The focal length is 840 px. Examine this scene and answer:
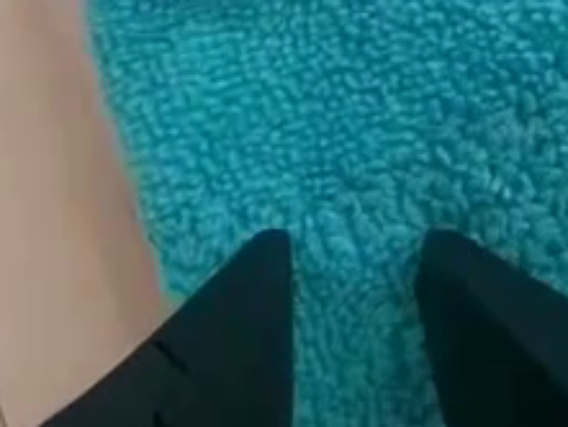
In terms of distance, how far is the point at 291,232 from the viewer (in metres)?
0.114

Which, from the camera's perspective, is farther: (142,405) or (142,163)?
(142,163)

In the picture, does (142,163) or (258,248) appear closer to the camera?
(258,248)

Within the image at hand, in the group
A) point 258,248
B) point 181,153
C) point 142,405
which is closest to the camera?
point 142,405

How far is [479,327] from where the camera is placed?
0.088 m

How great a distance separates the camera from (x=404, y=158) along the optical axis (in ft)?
0.363

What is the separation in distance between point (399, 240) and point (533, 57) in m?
0.029

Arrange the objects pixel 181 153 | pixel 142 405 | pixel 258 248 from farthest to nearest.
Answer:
pixel 181 153
pixel 258 248
pixel 142 405

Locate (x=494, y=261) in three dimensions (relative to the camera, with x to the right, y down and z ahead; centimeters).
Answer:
(2.4, 0.5, 9.7)

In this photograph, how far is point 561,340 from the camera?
7.7 cm

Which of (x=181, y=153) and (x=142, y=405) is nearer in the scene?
(x=142, y=405)

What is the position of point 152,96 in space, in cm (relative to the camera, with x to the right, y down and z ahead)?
(-1.9, -1.7, 12.2)

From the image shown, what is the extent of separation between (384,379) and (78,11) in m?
0.073

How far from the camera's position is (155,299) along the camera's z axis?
0.126m

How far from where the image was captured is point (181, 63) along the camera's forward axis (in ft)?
0.397

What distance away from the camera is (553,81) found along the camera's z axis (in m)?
0.106

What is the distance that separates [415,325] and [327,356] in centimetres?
1.2

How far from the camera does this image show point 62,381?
13.2 cm

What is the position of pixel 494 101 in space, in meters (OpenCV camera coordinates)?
(0.028, -0.015, 0.108)

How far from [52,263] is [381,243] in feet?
0.176

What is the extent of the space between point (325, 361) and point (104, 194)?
43 millimetres

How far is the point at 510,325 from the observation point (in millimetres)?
81

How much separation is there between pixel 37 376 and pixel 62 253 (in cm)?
2.0
